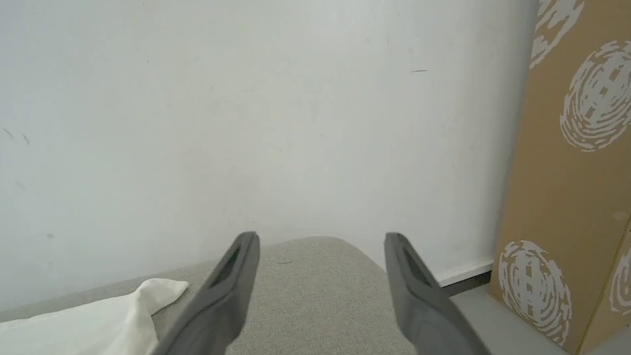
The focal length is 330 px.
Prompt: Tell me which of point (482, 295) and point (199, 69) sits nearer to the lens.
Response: Point (199, 69).

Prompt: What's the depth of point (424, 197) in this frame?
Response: 28.7 inches.

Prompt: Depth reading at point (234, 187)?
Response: 23.1 inches.

